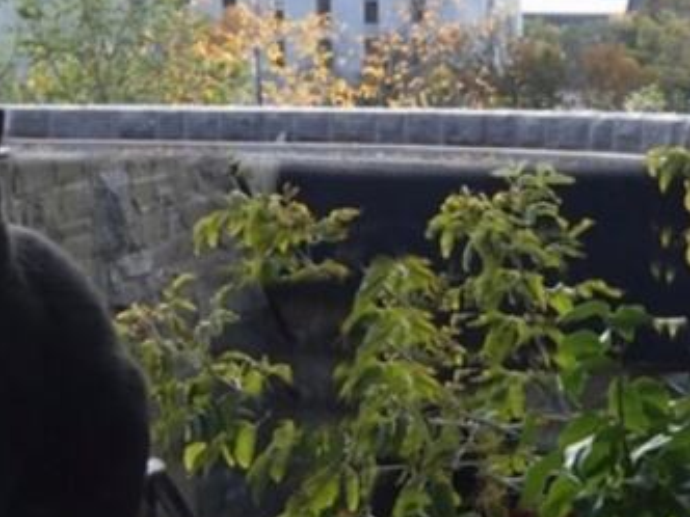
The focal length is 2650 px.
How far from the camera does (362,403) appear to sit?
15.6 ft

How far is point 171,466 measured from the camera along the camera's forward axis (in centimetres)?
650

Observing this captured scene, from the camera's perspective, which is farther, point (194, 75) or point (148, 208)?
point (194, 75)

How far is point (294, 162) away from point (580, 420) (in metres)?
5.36

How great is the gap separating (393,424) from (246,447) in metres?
0.29

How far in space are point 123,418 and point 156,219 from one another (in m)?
4.58

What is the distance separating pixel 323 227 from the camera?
16.3 ft

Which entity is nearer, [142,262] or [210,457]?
[210,457]

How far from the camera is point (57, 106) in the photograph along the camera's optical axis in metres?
8.82

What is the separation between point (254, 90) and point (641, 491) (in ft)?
35.3

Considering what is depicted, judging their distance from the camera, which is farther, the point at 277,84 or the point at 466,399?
the point at 277,84

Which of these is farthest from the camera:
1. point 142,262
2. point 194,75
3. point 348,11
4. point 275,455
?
point 348,11

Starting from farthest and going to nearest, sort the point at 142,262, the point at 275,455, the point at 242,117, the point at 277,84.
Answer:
the point at 277,84 > the point at 242,117 > the point at 142,262 > the point at 275,455

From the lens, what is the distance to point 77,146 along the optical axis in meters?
8.09

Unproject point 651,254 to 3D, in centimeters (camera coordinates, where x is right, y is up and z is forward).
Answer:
(87, 1, 759)

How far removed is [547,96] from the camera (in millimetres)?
12868

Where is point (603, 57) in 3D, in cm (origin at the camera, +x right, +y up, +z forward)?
(134, 105, 1387)

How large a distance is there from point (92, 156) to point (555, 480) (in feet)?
15.3

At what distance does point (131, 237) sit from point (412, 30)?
9.38 metres

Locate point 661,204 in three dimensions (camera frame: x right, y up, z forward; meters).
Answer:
(0.91, 0.15, 7.64)

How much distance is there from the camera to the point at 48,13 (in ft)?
40.9

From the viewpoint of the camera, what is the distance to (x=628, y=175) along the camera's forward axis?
7.71 m

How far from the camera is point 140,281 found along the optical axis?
24.0 ft
